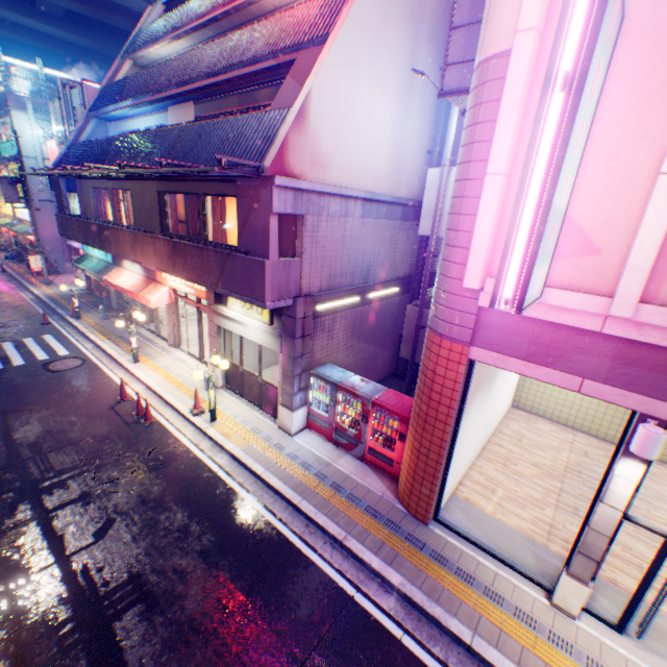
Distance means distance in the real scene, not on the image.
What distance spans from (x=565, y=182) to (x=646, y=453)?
383 cm

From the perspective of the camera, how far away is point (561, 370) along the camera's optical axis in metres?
5.37

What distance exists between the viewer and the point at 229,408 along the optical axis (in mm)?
11562

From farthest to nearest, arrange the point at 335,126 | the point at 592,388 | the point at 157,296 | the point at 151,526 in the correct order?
the point at 157,296, the point at 335,126, the point at 151,526, the point at 592,388

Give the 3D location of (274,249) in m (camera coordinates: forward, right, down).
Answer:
(8.12, -1.43, -2.04)

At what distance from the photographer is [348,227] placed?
9969 millimetres

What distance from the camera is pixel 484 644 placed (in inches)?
221

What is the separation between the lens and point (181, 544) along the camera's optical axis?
23.2 ft

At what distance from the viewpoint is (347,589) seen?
647cm

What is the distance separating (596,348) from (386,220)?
790 cm

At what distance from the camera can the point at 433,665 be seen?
215 inches

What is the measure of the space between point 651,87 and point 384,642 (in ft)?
29.5

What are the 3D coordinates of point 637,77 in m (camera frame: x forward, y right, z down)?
(4.14, 3.77, -3.17)

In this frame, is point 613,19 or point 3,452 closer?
point 613,19

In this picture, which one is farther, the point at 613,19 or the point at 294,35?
the point at 294,35

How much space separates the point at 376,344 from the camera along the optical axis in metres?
13.3

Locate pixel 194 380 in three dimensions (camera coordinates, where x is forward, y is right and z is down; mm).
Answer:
(13117, -5472, 1865)

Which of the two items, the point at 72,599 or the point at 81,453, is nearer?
the point at 72,599

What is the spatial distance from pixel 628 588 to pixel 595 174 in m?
7.97

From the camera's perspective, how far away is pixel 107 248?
14.5m

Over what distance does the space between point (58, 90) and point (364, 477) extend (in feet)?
94.8

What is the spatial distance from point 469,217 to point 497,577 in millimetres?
7034

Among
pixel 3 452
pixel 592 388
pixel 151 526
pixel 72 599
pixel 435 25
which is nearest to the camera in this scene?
pixel 592 388
